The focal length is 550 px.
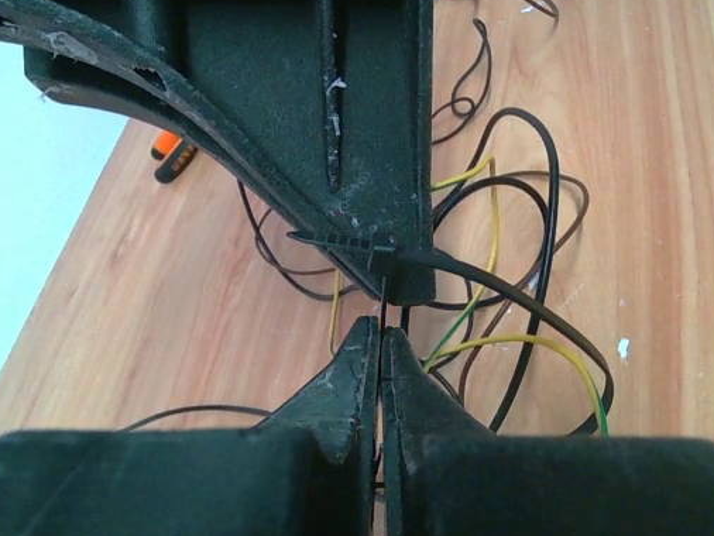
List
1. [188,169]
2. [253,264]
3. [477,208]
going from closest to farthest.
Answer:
[477,208]
[253,264]
[188,169]

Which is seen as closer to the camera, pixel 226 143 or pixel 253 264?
pixel 226 143

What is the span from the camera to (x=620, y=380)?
0.162 metres

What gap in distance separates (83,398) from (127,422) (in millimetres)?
75

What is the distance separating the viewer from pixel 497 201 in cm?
22.8

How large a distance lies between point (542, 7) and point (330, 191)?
203 mm

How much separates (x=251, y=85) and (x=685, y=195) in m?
0.142

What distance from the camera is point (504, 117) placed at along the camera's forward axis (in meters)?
0.249

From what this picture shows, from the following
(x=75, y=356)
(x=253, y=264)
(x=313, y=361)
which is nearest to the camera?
(x=313, y=361)

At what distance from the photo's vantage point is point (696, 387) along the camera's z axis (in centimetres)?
14.8

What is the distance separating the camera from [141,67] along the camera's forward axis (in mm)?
116

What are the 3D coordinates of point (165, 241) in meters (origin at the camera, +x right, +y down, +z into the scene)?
(-0.146, -0.020, 0.428)

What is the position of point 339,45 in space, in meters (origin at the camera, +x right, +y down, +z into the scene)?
(-0.004, -0.052, 0.129)

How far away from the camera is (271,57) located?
0.418 ft

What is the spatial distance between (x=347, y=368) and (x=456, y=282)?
12.1 centimetres

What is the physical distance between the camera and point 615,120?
0.208 metres

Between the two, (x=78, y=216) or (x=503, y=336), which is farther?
(x=78, y=216)

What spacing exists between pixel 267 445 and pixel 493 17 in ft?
1.005

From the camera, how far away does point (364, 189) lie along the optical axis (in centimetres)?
13.2

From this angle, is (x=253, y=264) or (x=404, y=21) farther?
(x=253, y=264)

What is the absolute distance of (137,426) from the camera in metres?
0.328

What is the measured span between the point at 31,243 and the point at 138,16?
0.555 m

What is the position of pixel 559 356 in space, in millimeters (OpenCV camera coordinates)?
(67, 29, 178)
